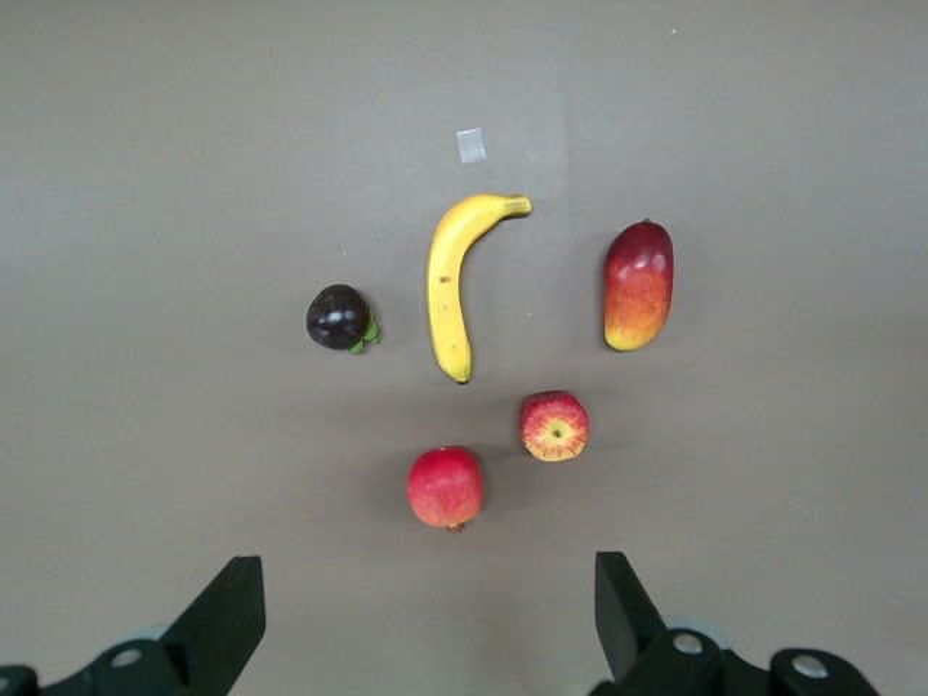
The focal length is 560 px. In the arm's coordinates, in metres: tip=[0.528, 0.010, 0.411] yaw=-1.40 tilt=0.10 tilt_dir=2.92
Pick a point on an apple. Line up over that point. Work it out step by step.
Apple: pixel (554, 425)
Spot straight below the gripper: (473, 342)
Gap right in the image ≈ 0.076 m
Gap up in the image ≈ -0.069 m
Image right, in the arm's axes = (cos(yaw), sin(yaw)) = (cos(-1.40), sin(-1.40)) = (0.170, -0.985)
Image up, in the arm's axes = (-sin(yaw), cos(yaw)) = (0.985, 0.170)
Move = gap right × image right + gap up × image up = 0.076 × (0.170, -0.985) + (-0.069) × (0.985, 0.170) = (-0.055, -0.087) m
Target = tip + move = (0.528, 0.010) + (-0.055, -0.087) = (0.473, -0.077) m
Distance to move = √((-0.055)² + (-0.087)²) = 0.103 m
Lined up before moving (within 0.02 m)? 0.103 ≥ 0.02, so no
